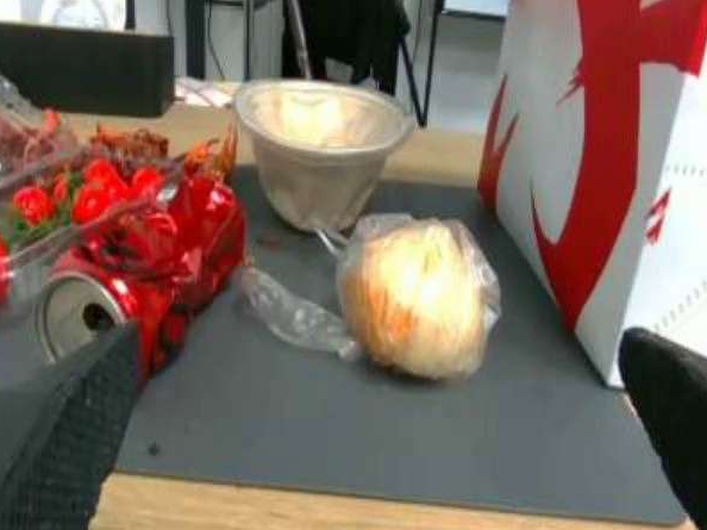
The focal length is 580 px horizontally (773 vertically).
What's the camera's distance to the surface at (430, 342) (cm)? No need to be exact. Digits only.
30
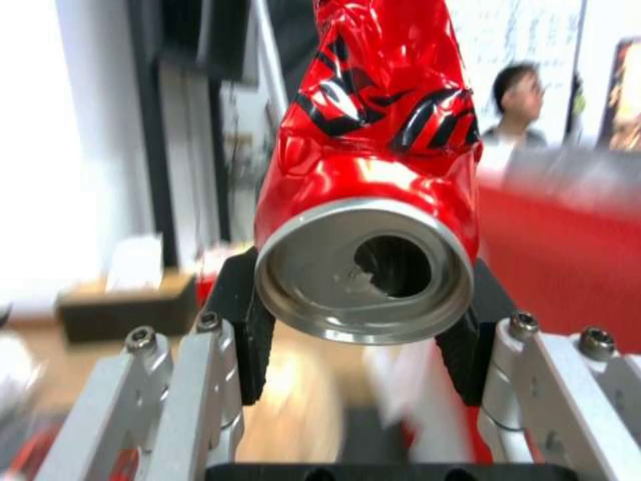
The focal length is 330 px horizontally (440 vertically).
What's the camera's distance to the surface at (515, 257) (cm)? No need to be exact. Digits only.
24
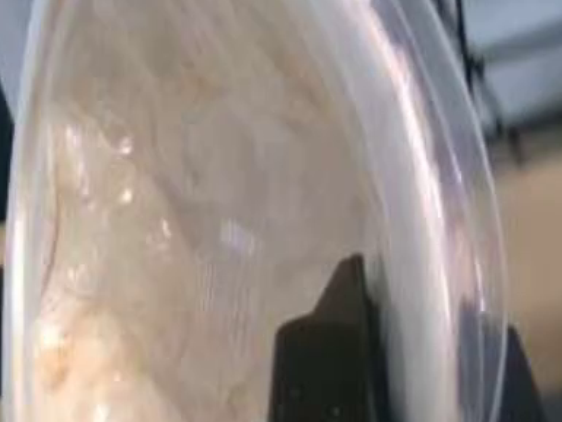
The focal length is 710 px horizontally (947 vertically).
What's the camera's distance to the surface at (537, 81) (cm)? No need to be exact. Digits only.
256
